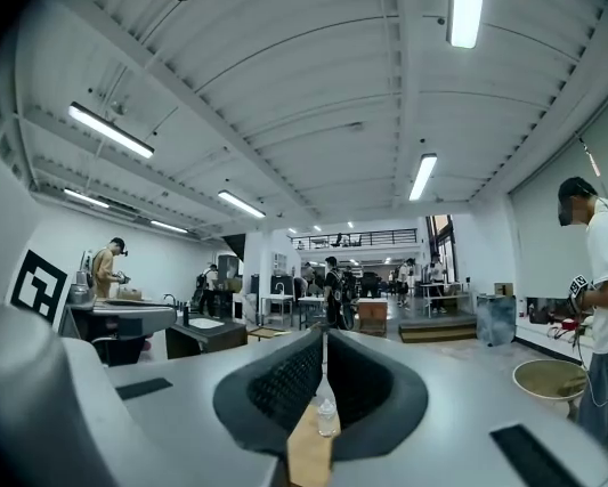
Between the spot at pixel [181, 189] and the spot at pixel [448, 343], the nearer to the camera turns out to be the spot at pixel [448, 343].
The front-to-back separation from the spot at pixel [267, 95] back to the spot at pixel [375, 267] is 11.5 ft.
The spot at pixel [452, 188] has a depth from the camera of 8.1 ft.
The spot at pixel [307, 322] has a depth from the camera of 12.3 ft.
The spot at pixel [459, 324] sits 7.7 ft from the camera.
